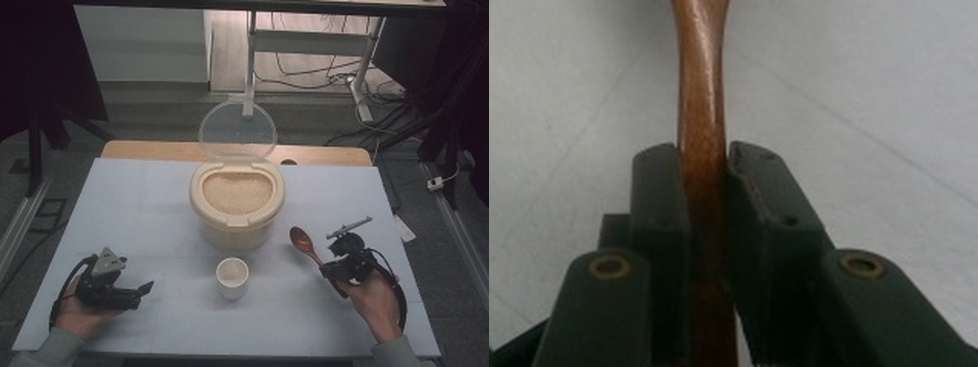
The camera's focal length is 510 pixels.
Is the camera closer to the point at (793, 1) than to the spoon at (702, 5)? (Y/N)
N
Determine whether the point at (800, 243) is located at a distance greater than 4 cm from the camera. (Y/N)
Y
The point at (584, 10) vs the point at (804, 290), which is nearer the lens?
the point at (804, 290)
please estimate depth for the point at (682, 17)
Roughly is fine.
10 cm
